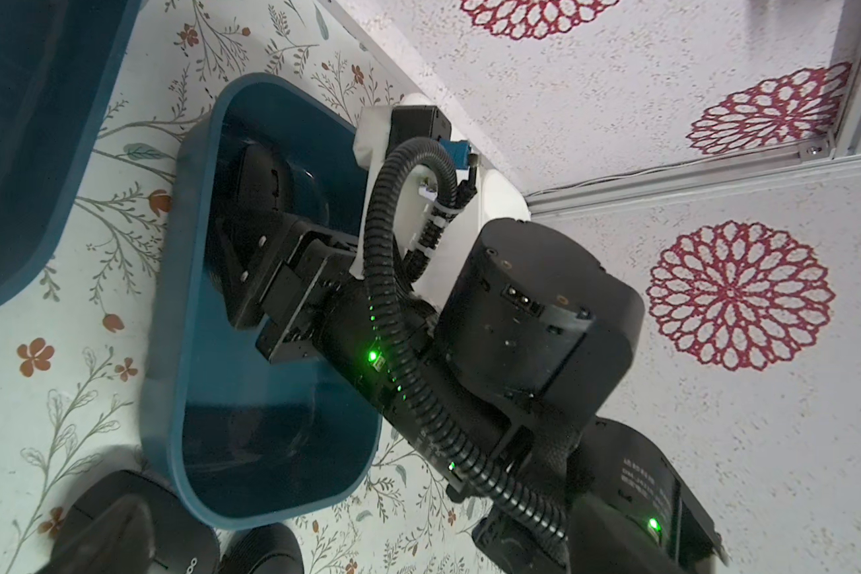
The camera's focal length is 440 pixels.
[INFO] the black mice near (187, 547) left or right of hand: left
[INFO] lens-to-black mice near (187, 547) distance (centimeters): 8.2
